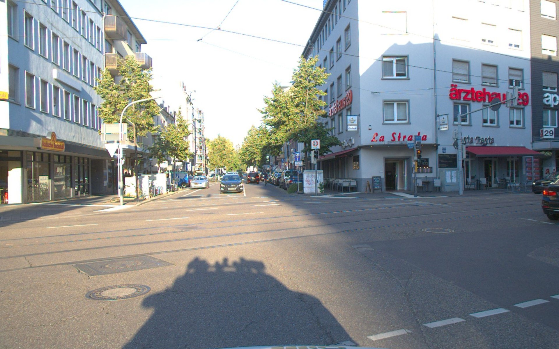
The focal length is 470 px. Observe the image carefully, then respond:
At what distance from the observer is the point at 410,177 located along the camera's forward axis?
112 ft

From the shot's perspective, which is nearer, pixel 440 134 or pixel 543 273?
pixel 543 273

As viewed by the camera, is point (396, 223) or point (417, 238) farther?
point (396, 223)

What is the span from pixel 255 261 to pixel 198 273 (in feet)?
4.22

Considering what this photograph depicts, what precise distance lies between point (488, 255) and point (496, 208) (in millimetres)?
10213

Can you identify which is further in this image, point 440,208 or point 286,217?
point 440,208

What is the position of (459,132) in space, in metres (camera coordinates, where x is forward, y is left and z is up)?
(30.66, -11.43, 2.41)

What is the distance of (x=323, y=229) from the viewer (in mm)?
12194

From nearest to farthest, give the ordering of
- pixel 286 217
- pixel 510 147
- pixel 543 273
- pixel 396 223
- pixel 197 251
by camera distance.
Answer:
pixel 543 273 < pixel 197 251 < pixel 396 223 < pixel 286 217 < pixel 510 147

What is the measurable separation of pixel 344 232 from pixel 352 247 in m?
2.29

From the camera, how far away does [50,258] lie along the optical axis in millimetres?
8433

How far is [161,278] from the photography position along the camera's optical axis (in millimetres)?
6520

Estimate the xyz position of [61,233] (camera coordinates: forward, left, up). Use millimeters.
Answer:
(12331, 5843, -1550)

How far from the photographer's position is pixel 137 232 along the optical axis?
1225cm

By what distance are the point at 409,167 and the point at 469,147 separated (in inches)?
202

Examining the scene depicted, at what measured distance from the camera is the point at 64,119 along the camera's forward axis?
29.7 m

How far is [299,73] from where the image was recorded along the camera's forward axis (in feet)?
119

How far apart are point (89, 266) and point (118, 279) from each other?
1489 millimetres

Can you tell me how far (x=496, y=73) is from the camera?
1492 inches

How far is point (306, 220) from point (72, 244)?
21.9 feet

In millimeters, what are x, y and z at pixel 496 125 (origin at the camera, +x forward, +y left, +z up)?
(37631, -16985, 3515)

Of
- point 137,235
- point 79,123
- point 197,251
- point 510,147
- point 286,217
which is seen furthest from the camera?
point 510,147

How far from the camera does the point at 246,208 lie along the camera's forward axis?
1959cm
